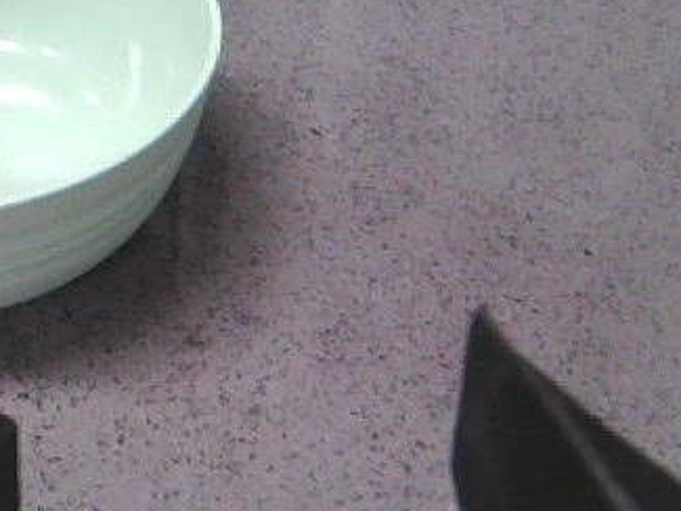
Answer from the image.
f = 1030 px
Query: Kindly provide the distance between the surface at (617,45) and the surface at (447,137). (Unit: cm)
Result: 13.0 cm
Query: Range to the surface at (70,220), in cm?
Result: 30.2 cm
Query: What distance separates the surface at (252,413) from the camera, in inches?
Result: 14.2 in
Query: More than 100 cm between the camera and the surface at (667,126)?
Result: no
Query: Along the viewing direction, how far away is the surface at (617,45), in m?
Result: 0.554 m
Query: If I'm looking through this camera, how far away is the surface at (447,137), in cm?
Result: 48.2 cm
